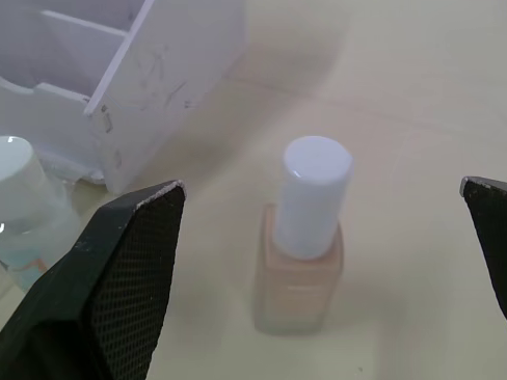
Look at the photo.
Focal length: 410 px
The width across the beige bottle works out to 0.033 m.
From the lens, the beige bottle is about 0.157 m away.
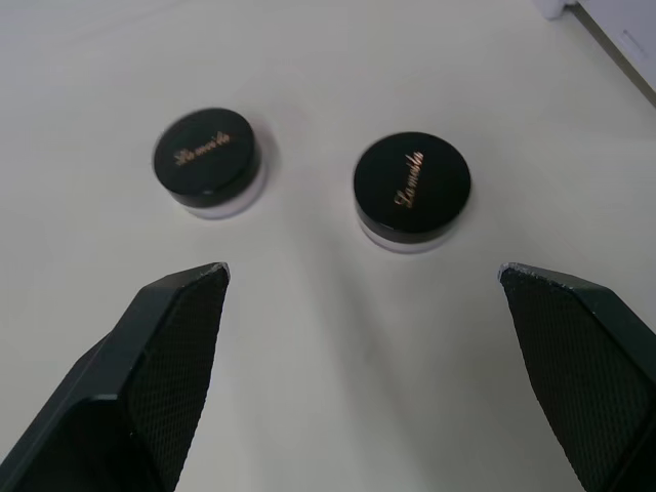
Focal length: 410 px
The width across the black-lidded compact at x=411, y=178 works out to 0.051 m.
From the lens, the black-lidded compact at x=411, y=178 is about 0.181 m away.
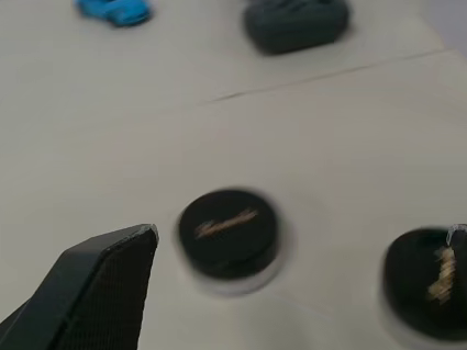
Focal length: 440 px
From the lens, the black-lidded compact at x=228, y=227 is about 0.217 m away.
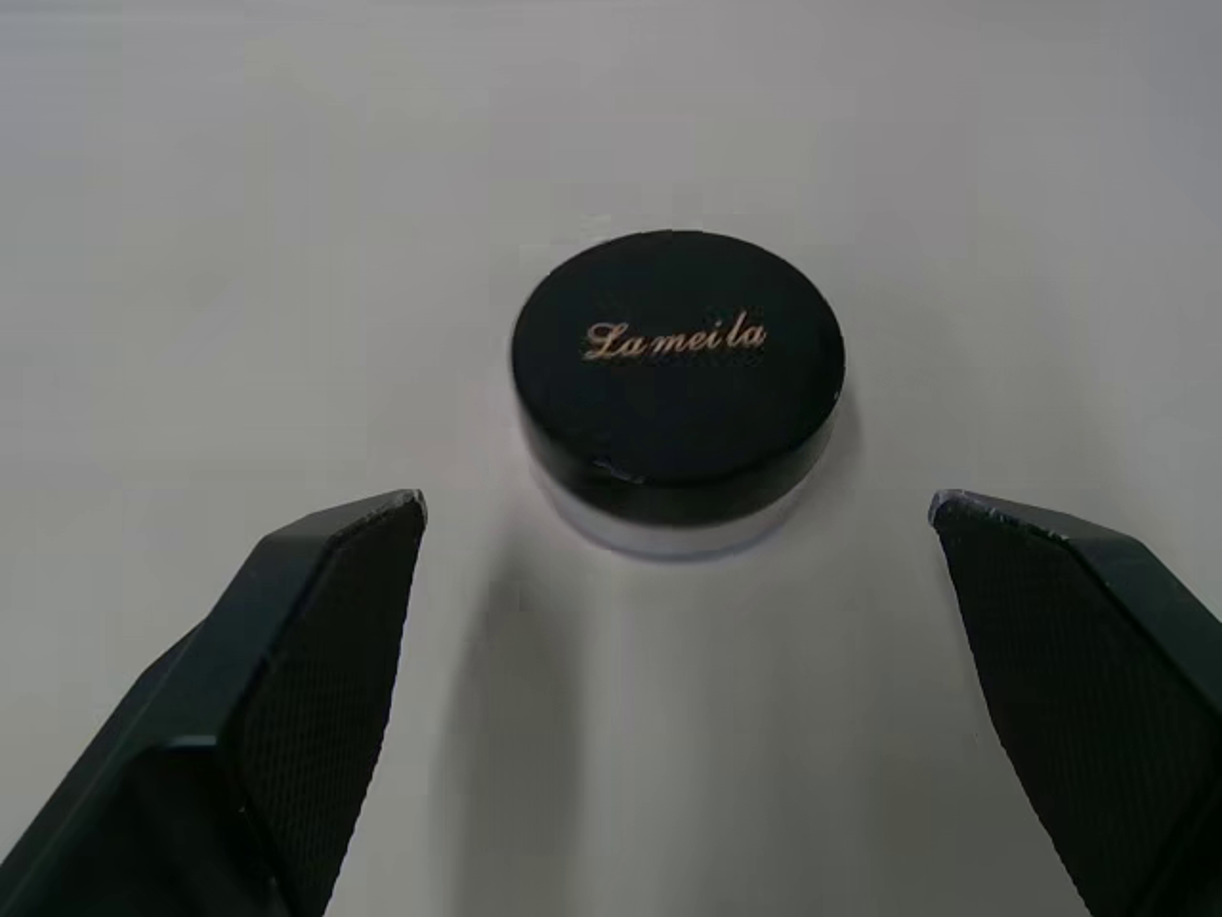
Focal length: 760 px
From the lens, the black-lidded compact is about 0.118 m away.
